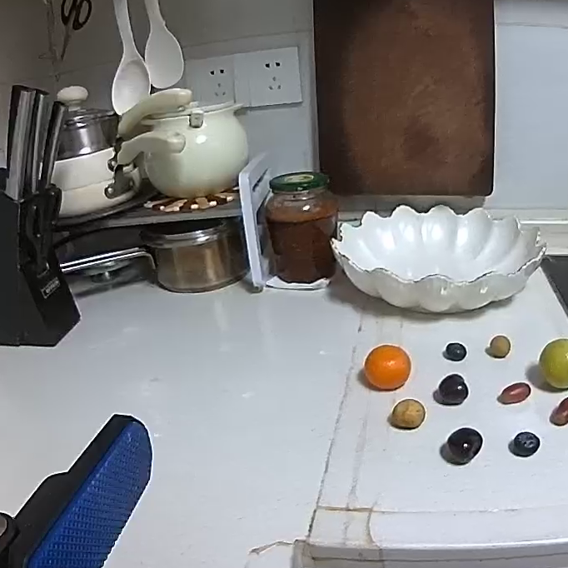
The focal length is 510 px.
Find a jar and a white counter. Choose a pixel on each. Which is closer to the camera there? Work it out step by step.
Jar: at (301, 228), depth ~ 68.6 cm
White counter: at (218, 399), depth ~ 48.3 cm
Comparison: 48.3 < 68.6
Closer: white counter
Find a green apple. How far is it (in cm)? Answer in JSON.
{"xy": [564, 363], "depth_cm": 44.7}
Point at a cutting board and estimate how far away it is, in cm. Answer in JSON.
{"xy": [406, 74], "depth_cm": 71.7}
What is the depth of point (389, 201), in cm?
82.5
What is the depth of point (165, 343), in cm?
58.9
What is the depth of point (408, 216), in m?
0.800
